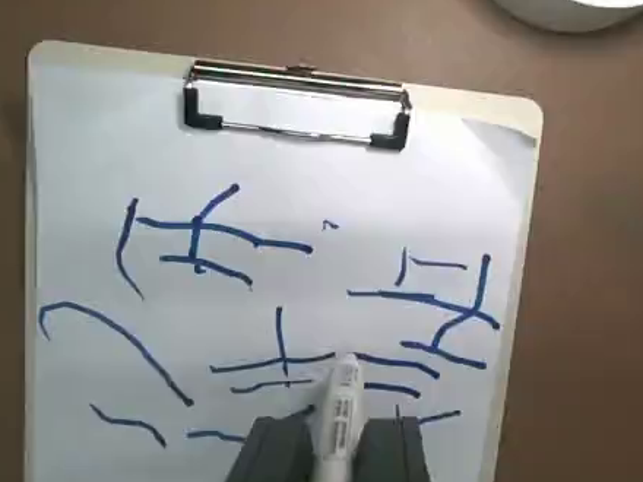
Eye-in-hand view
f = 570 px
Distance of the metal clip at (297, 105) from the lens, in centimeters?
24.7 centimeters.
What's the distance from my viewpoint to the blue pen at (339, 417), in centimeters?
15.9 centimeters.
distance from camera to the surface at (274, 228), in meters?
0.255 meters.
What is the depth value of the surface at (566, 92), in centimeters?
25.5 centimeters.
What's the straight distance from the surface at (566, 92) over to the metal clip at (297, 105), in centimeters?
12.3 centimeters.
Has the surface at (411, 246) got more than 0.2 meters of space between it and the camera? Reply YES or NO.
YES.
